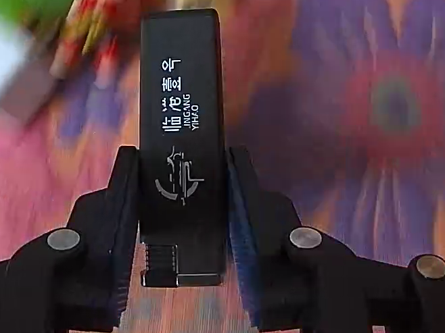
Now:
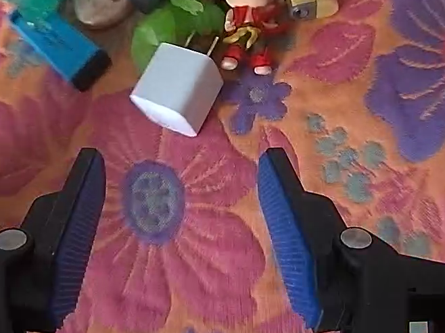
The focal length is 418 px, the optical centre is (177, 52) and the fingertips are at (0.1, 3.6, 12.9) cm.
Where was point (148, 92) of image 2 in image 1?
out of view
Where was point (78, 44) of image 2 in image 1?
out of view
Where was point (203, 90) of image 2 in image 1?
[29, 83]
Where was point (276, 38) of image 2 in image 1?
[137, 35]
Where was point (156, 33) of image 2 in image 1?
out of view
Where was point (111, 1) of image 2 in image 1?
out of view
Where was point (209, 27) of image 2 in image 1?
[53, 10]
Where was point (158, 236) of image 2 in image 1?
out of view
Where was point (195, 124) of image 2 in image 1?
[20, 119]
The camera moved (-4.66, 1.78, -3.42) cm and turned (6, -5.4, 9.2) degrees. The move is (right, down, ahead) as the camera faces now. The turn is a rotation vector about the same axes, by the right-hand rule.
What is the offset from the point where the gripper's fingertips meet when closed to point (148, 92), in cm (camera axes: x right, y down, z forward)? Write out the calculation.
In image 1: out of view, so can't triangulate
Estimated depth ≈ 17.0 cm
Right of the camera = (x - centre x) × depth / focal length = (148 - 177) × 17.0 / 418 = -1.2 cm
Down from the camera = (y - centre y) × depth / focal length = (92 - 52) × 17.0 / 418 = 1.6 cm
From the fingertips = (right, down, depth) - fingertips = (-1.2, 1.6, 17.0) - (0.1, 3.6, 12.9) = (-1.3, -2.0, 4.1) cm
Between the fingers? no
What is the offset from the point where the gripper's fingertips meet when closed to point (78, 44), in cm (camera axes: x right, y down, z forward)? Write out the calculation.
In image 1: out of view, so can't triangulate
Estimated depth ≈ 21.4 cm
Right of the camera = (x - centre x) × depth / focal length = (78 - 177) × 21.4 / 418 = -5.1 cm
Down from the camera = (y - centre y) × depth / focal length = (44 - 52) × 21.4 / 418 = -0.4 cm
From the fingertips = (right, down, depth) - fingertips = (-5.1, -0.4, 21.4) - (0.1, 3.6, 12.9) = (-5.2, -4.0, 8.5) cm
Between the fingers? no
